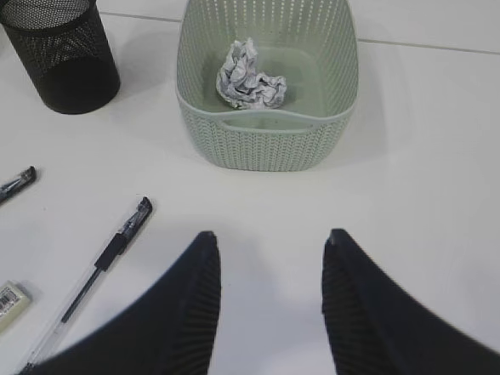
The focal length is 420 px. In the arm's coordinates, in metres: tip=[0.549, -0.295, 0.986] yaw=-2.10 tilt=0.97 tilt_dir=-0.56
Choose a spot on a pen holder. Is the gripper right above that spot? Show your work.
Pen holder: pixel (49, 18)
Where the gripper would land: (252, 343)
Gap right in the image: about -0.203 m
Gap up in the image: about 0.291 m
Image right, in the arm's axes = (cos(yaw), sin(yaw)) = (cos(-2.10), sin(-2.10)) = (-0.505, -0.863)
Image up, in the arm's axes = (-sin(yaw), cos(yaw)) = (0.863, -0.505)
Move = gap right * image right + gap up * image up = -0.203 * (-0.505, -0.863) + 0.291 * (0.863, -0.505) = (0.354, 0.028) m
Goal = tip + move = (0.549, -0.295) + (0.354, 0.028) = (0.903, -0.267) m
Distance to move = sqrt(0.354^2 + 0.028^2) = 0.355 m
Lined up (within 0.02 m)? 0.355 >= 0.02, so no
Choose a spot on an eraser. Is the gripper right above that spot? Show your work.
Eraser: pixel (14, 300)
Where the gripper would land: (252, 343)
Gap right in the image: about -0.172 m
Gap up in the image: about 0.028 m
Image right, in the arm's axes = (cos(yaw), sin(yaw)) = (cos(-2.10), sin(-2.10)) = (-0.505, -0.863)
Image up, in the arm's axes = (-sin(yaw), cos(yaw)) = (0.863, -0.505)
Move = gap right * image right + gap up * image up = -0.172 * (-0.505, -0.863) + 0.028 * (0.863, -0.505) = (0.111, 0.134) m
Goal = tip + move = (0.549, -0.295) + (0.111, 0.134) = (0.660, -0.161) m
Distance to move = sqrt(0.111^2 + 0.134^2) = 0.174 m
Lined up (within 0.02 m)? 0.174 >= 0.02, so no
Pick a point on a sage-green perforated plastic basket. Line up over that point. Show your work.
Sage-green perforated plastic basket: pixel (299, 24)
Where the gripper would land: (252, 343)
Gap right in the image: about 0.050 m
Gap up in the image: about 0.331 m
Image right, in the arm's axes = (cos(yaw), sin(yaw)) = (cos(-2.10), sin(-2.10)) = (-0.505, -0.863)
Image up, in the arm's axes = (-sin(yaw), cos(yaw)) = (0.863, -0.505)
Move = gap right * image right + gap up * image up = 0.050 * (-0.505, -0.863) + 0.331 * (0.863, -0.505) = (0.260, -0.210) m
Goal = tip + move = (0.549, -0.295) + (0.260, -0.210) = (0.809, -0.505) m
Distance to move = sqrt(0.260^2 + (-0.210)^2) = 0.334 m
Lined up to begin with (within 0.02 m)? 0.334 >= 0.02, so no
